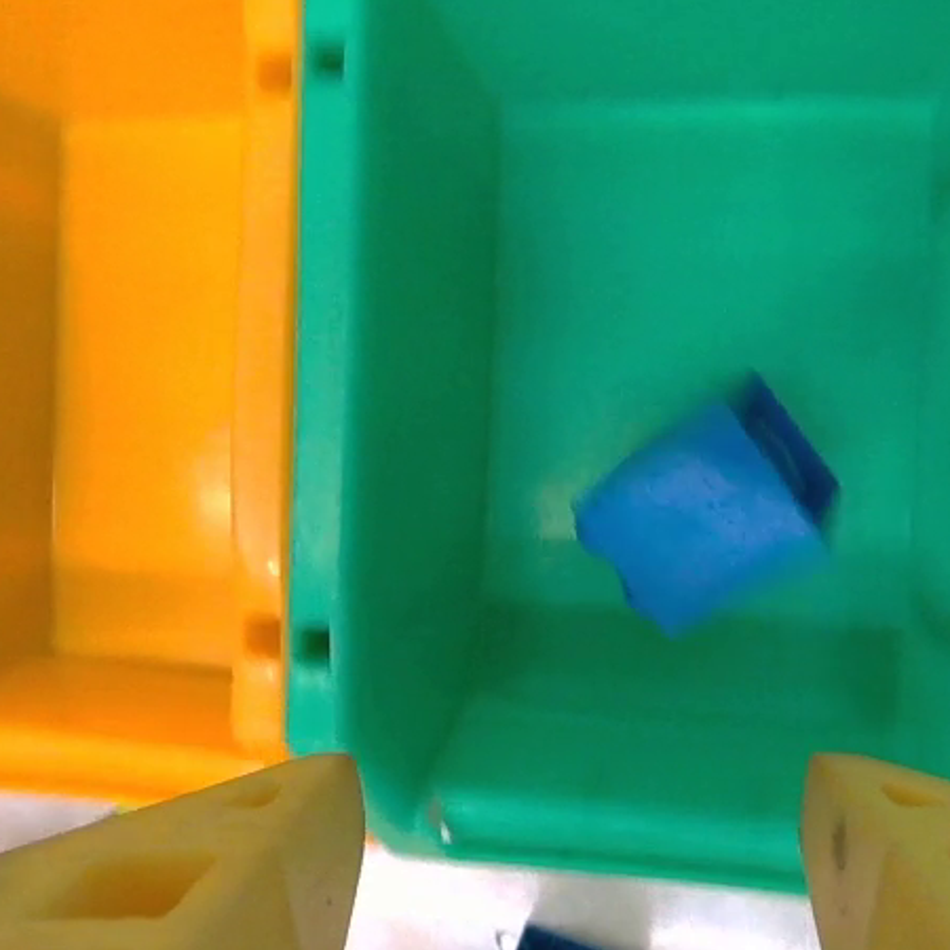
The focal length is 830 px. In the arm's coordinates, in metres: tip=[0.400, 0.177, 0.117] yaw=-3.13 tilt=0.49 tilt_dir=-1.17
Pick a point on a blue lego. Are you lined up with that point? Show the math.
Blue lego: at (718, 505)
Spot straight below the gripper: (666, 629)
Error right in the image ≈ 0.013 m
Error up in the image ≈ 0.031 m
Image right, in the arm's axes = (cos(yaw), sin(yaw)) = (cos(-3.13), sin(-3.13)) = (-1.000, -0.012)
Image up, in the arm's axes = (-sin(yaw), cos(yaw)) = (0.012, -1.000)
Move = error right × image right + error up × image up = 0.013 × (-1.000, -0.012) + 0.031 × (0.012, -1.000) = (-0.013, -0.031) m
New position = tip + move = (0.400, 0.177) + (-0.013, -0.031) = (0.387, 0.146) m
Distance to move = √((-0.013)² + (-0.031)²) = 0.034 m
Lined up (within 0.02 m)? 0.034 ≥ 0.02, so no
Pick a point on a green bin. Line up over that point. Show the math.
Green bin: at (602, 193)
Spot straight below the gripper: (666, 629)
Error right in the image ≈ -0.014 m
Error up in the image ≈ 0.103 m
Image right, in the arm's axes = (cos(yaw), sin(yaw)) = (cos(-3.13), sin(-3.13)) = (-1.000, -0.012)
Image up, in the arm's axes = (-sin(yaw), cos(yaw)) = (0.012, -1.000)
Move = error right × image right + error up × image up = -0.014 × (-1.000, -0.012) + 0.103 × (0.012, -1.000) = (0.015, -0.103) m
New position = tip + move = (0.400, 0.177) + (0.015, -0.103) = (0.415, 0.074) m
Distance to move = √(0.015² + (-0.103)²) = 0.104 m
Lined up before the move (within 0.02 m)? 0.104 ≥ 0.02, so no
